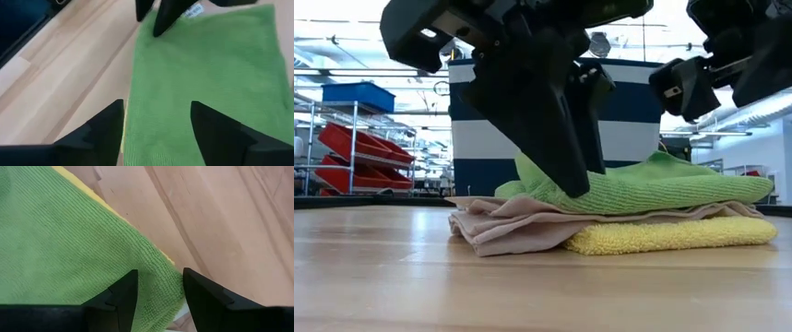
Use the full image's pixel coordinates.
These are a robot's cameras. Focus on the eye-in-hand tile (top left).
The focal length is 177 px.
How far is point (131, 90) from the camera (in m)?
0.221
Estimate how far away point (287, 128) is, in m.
0.187
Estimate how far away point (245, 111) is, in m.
0.197
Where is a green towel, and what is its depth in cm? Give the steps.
Pixel: (212, 71)
Endpoints: (129, 94), (290, 87)
Size in the image = sqrt((290 - 129)**2 + (94 - 87)**2) = 161 px
Real size ~ 19.5 cm
Depth = focal length * real size / size in the image = 177 * 19.5 / 161 = 21.4 cm
